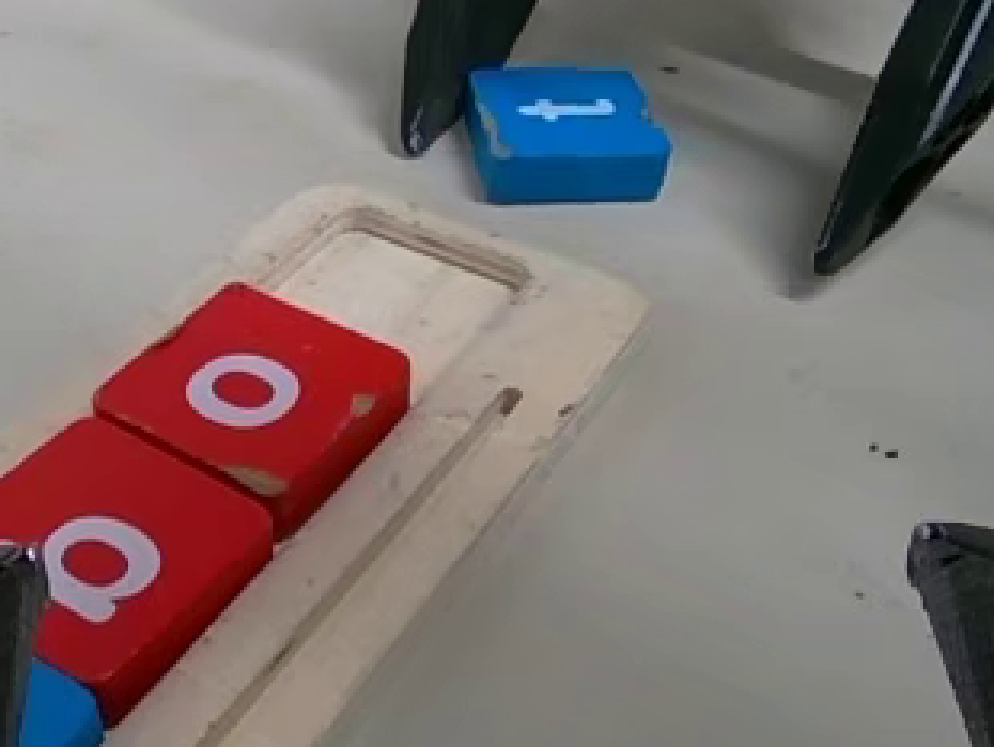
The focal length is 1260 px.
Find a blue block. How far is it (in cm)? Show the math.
Location: (559, 139)
Endpoints: (472, 136), (665, 136)
Span in the image = 665 - 472 = 193 px
Actual span ~ 3.3 cm
Depth = focal length * actual span / span in the image = 1260 * 3.3 / 193 = 21.5 cm
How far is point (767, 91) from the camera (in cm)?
24.9
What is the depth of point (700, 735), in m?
0.144
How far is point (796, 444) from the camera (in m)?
0.179
